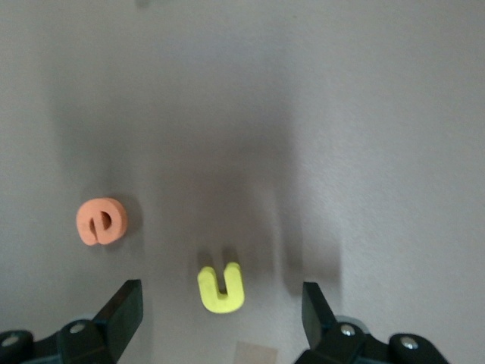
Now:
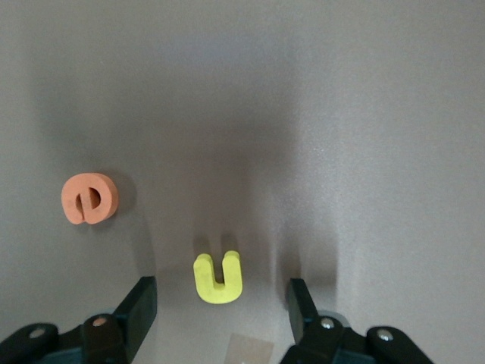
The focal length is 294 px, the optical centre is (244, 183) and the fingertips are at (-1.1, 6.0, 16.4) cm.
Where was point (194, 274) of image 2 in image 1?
[199, 286]
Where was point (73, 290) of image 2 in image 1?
[89, 306]
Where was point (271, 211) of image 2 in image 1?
[272, 222]
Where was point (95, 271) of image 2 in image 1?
[108, 288]
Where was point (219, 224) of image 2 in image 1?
[220, 238]
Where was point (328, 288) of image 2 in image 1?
[332, 291]
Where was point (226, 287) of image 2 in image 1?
[229, 296]
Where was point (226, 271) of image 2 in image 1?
[228, 282]
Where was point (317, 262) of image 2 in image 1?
[319, 267]
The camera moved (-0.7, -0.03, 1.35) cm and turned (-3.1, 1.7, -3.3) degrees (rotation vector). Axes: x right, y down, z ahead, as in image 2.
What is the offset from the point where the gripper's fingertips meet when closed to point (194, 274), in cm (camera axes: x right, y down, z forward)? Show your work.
Same point in image 1: (199, 286)
Lens distortion: small
With the camera's turn undone = (199, 286) rotated by (3.1, -1.7, 3.3) degrees = (186, 266)
Parallax in x = 186 - 194 = -8 px, too small to triangulate
Estimated depth: about 14.6 cm
Right of the camera = (x - centre x) * depth / focal length = (194 - 244) * 14.6 / 294 = -2.5 cm
Down from the camera = (y - centre y) * depth / focal length = (274 - 183) * 14.6 / 294 = 4.5 cm
From the fingertips = (right, down, depth) - fingertips = (-2.5, 4.5, 14.6) - (-1.1, 6.0, 16.4) = (-1.4, -1.5, -1.8) cm
Between the fingers? maybe
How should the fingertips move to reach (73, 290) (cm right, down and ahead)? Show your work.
Same point in image 1: (89, 306)
Lens distortion: small, but the parallax is too slight for a reliable depth
Estimated depth: about 15.5 cm
Right of the camera = (x - centre x) * depth / focal length = (73 - 244) * 15.5 / 294 = -9.0 cm
Down from the camera = (y - centre y) * depth / focal length = (290 - 183) * 15.5 / 294 = 5.6 cm
From the fingertips = (right, down, depth) - fingertips = (-9.0, 5.6, 15.5) - (-1.1, 6.0, 16.4) = (-7.9, -0.4, -0.9) cm
Between the fingers? no
